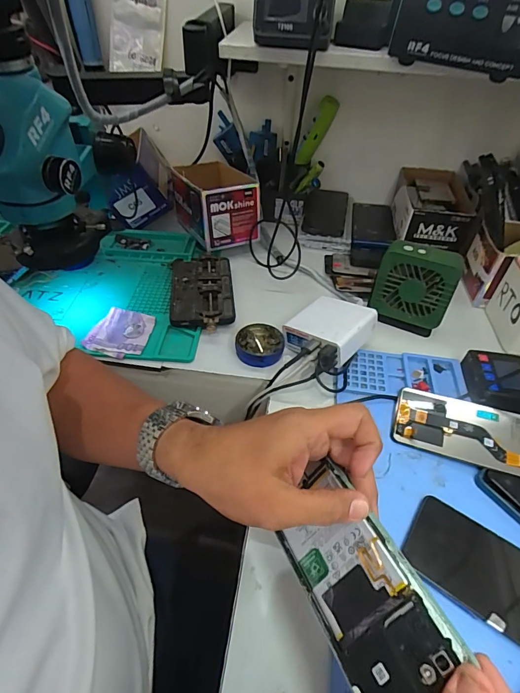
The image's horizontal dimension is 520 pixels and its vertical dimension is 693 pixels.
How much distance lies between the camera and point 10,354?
0.260m

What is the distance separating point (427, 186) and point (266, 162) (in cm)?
28.6

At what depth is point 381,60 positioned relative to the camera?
446 millimetres

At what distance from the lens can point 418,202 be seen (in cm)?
66.6

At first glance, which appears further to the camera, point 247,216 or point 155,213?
point 155,213

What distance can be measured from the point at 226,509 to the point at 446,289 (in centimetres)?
38.3

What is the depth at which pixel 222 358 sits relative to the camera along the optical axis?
0.491 m

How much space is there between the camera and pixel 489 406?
420mm

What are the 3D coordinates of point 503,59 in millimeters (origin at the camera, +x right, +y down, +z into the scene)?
(254, -300, 403)

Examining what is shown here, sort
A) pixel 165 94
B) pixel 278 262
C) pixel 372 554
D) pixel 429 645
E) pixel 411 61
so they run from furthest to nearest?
pixel 278 262 → pixel 165 94 → pixel 411 61 → pixel 372 554 → pixel 429 645

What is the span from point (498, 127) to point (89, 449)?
0.757m

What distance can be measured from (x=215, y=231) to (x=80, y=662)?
51.4cm

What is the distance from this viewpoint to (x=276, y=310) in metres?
0.578

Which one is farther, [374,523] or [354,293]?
[354,293]

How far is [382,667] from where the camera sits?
0.230 meters

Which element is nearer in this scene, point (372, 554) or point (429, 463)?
point (372, 554)

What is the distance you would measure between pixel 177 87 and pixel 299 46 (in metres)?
0.153

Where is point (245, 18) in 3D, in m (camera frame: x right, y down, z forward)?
(-0.022, -0.507, 0.597)

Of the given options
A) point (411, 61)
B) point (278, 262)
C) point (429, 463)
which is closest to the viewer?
point (429, 463)

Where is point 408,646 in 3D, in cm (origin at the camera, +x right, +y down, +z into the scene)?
(8.6, 17.4, 22.4)

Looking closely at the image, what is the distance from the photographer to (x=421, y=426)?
410 mm

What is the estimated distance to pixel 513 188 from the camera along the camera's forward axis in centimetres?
56.3

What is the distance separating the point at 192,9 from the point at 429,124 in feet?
1.306
